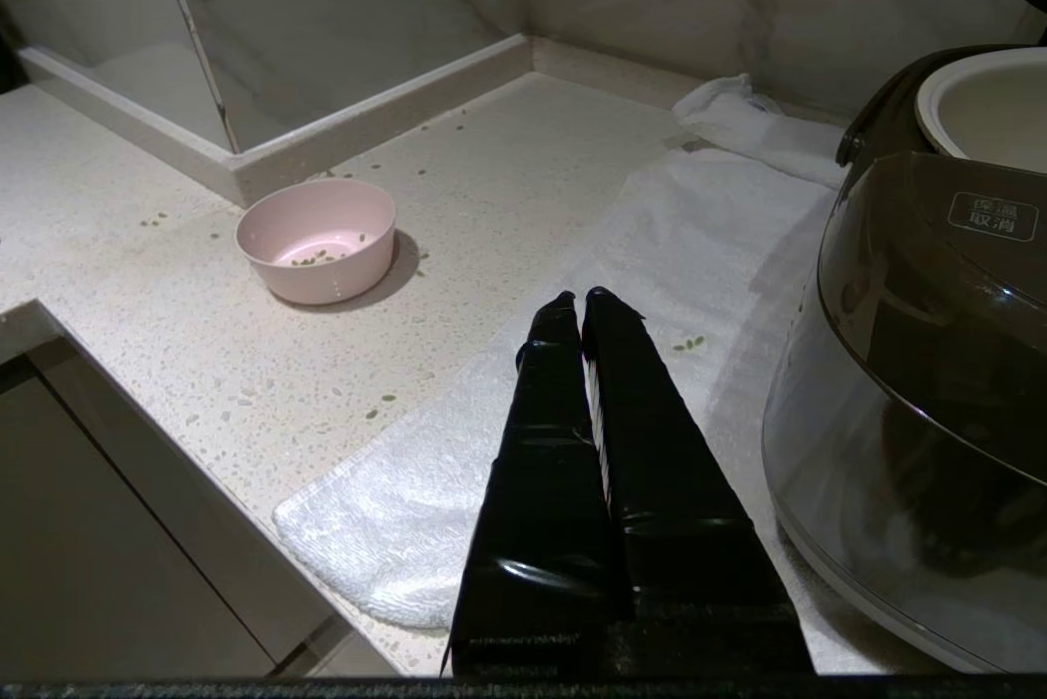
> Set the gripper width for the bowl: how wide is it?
Just about 12 centimetres.
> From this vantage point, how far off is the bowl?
Its depth is about 54 centimetres.
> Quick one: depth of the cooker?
Close to 17 centimetres.
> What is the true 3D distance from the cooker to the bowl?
Just about 49 centimetres.
